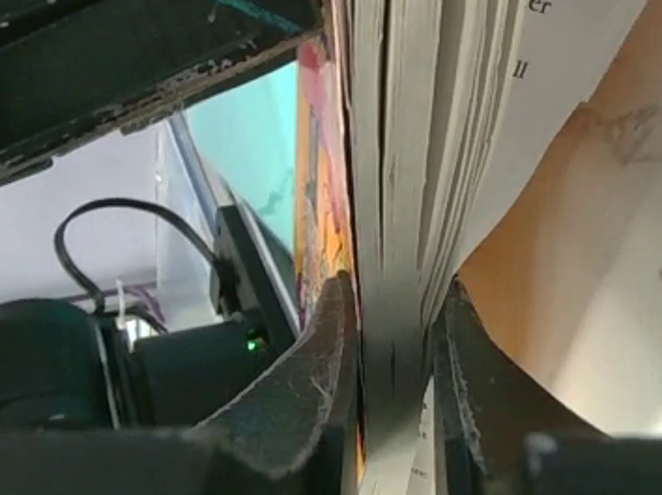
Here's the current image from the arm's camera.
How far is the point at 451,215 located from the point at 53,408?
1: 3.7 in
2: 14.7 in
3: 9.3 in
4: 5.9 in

3

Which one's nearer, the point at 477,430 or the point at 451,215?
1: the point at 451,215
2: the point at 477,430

2

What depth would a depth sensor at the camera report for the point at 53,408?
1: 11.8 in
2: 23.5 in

1

